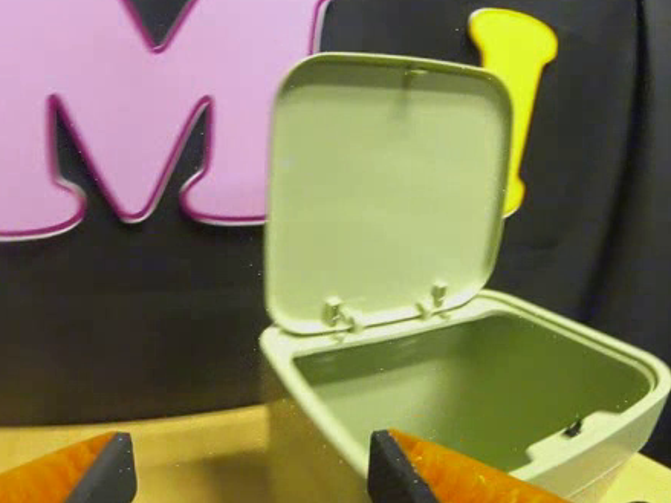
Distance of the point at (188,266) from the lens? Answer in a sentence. The depth is 18.0 inches.
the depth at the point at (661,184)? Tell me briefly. Roughly 24.9 inches from the viewpoint.
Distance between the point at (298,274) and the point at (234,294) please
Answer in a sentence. I'd say 8.3 inches.
